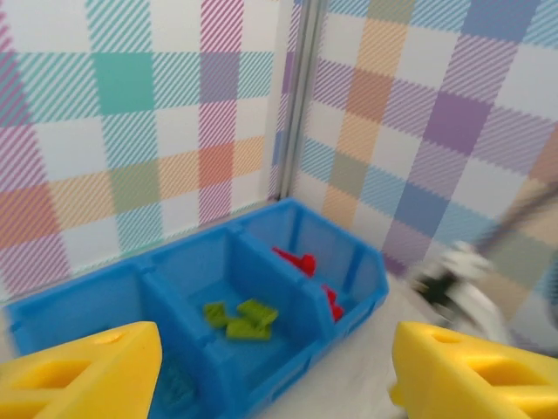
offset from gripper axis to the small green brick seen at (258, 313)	Left by 0.9 inches, then down by 11.5 inches.
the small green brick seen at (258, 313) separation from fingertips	17.3 inches.
